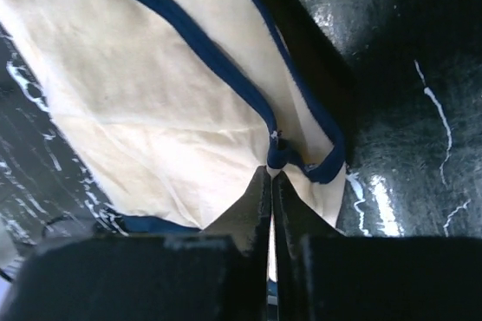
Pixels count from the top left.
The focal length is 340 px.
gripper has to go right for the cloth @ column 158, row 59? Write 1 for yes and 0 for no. 0
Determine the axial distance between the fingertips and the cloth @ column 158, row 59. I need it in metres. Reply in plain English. The remaining forward travel before the fingers are even with the cloth @ column 158, row 59 is 0.032 metres.
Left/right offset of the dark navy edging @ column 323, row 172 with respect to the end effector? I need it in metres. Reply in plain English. The lateral offset of the dark navy edging @ column 323, row 172 from the gripper fingertips is 0.020 metres right.
